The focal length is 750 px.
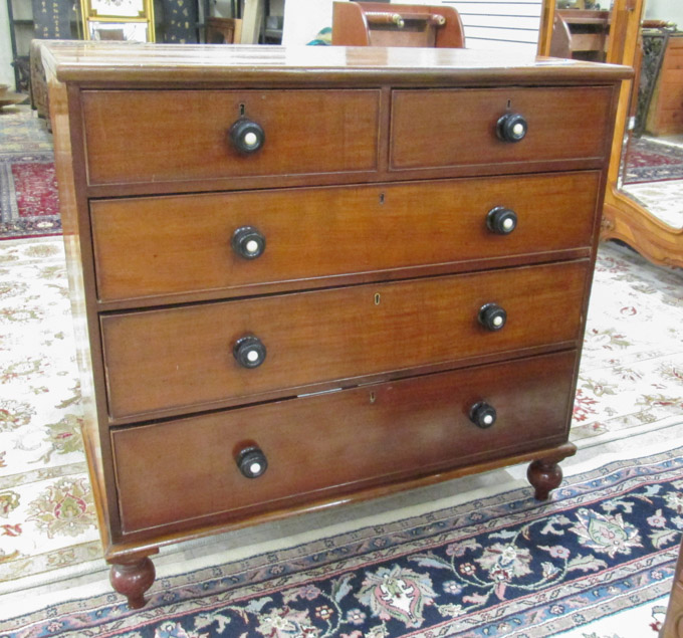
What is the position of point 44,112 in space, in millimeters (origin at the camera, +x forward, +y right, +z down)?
(5180, -2051, -1430)

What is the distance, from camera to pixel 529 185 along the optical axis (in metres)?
1.29

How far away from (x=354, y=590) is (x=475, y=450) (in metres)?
0.35

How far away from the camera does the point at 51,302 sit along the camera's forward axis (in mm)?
2518

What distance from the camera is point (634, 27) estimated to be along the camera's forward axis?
2.78 meters

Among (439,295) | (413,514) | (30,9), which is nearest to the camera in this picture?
(439,295)

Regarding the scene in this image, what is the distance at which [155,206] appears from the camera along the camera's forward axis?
3.41 ft

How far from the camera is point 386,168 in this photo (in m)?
1.16

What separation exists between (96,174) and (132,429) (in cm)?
39

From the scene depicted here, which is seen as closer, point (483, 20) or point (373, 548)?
point (373, 548)

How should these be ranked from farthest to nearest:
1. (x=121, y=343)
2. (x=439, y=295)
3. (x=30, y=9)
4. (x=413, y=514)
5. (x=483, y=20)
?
(x=30, y=9)
(x=483, y=20)
(x=413, y=514)
(x=439, y=295)
(x=121, y=343)

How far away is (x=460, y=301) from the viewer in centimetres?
132

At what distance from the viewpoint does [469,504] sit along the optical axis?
158 centimetres

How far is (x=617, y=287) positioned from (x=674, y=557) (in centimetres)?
153

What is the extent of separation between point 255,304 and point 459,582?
0.65 meters

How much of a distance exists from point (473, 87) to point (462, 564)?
0.86 m

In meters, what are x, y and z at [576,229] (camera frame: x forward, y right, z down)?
(1.36, 0.43, -0.16)

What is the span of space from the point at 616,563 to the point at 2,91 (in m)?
6.11

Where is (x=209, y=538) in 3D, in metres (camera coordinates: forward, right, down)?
(1.47, -0.26, 0.43)

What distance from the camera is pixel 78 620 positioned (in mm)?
1259

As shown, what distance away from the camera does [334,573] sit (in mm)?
1383

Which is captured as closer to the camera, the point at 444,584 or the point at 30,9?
the point at 444,584
